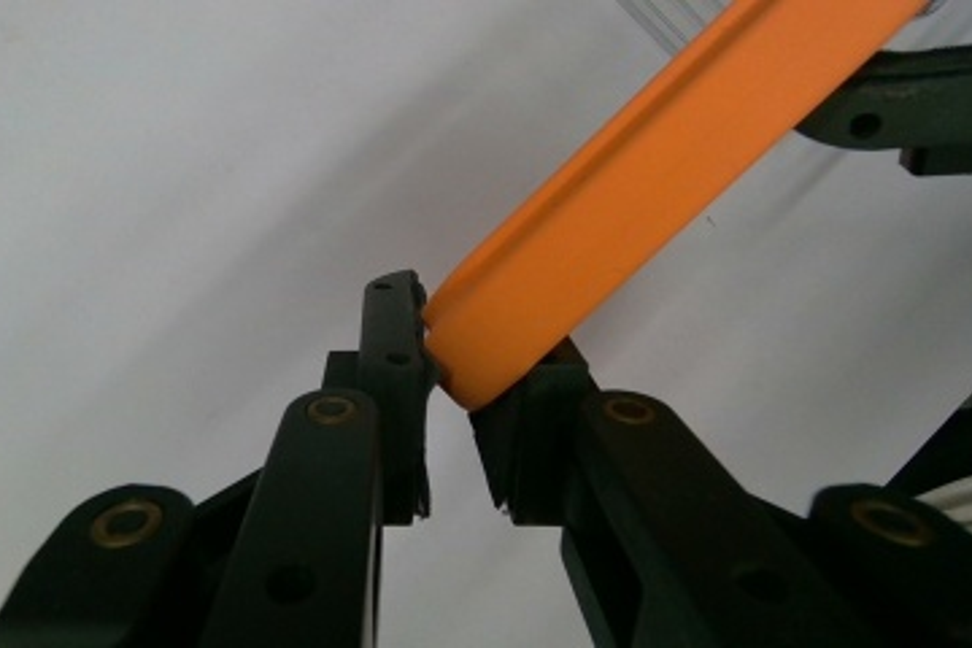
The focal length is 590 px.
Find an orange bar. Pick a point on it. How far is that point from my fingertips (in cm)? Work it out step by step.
Where the fingertips would meet: pixel (460, 334), depth ≈ 11.2 cm
Orange bar: pixel (778, 49), depth ≈ 7.2 cm
Ahead = object depth - fingertip depth = 7.2 - 11.2 = -4.0 cm
Right of the fingertips ≈ 3.6 cm
Down from the fingertips ≈ -3.6 cm
Straight-line distance = sqrt(ahead^2 + right^2 + down^2) = sqrt((-4.0)^2 + 3.6^2 + (-3.6)^2) = 6.5 cm
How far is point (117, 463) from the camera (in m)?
0.214
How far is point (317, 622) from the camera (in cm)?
4.7
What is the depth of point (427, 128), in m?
0.225
